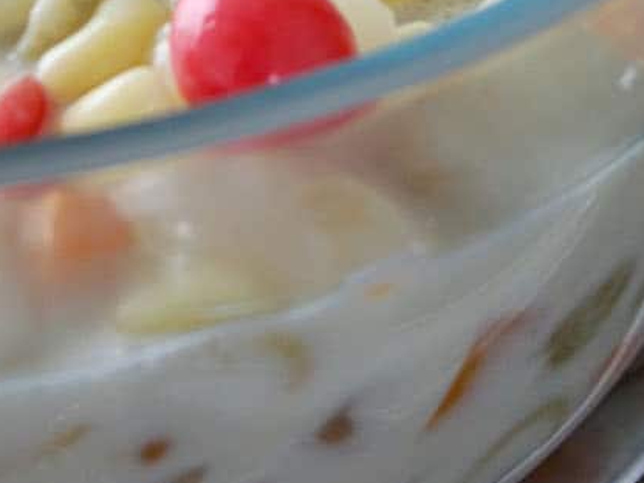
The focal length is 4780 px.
the red maraschino cherry seen at (251,31) depth (from camera)	40.7cm.
